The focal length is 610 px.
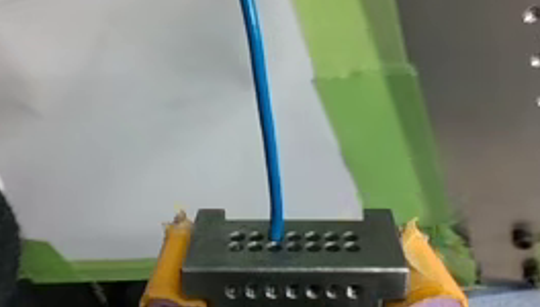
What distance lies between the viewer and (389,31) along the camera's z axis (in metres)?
0.242

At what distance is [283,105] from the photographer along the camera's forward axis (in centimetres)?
28.3

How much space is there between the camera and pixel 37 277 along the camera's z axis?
0.480 meters

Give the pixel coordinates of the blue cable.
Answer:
[252,52]

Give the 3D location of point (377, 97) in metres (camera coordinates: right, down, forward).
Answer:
(0.047, -0.024, 0.266)

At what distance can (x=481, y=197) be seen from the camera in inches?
11.58

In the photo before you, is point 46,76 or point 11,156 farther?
point 11,156

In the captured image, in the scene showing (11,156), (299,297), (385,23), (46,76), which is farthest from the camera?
(11,156)

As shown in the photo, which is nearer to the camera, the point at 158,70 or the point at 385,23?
the point at 385,23

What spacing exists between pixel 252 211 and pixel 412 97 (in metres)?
0.125

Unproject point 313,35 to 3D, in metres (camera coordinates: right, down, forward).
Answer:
(0.018, -0.048, 0.252)

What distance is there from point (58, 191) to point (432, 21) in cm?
27.0

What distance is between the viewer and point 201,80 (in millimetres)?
290

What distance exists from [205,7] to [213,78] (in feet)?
0.123

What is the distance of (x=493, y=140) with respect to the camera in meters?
0.267

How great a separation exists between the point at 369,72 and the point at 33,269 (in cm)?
33.1

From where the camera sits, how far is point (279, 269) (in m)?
0.108

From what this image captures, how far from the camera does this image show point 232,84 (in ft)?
0.934
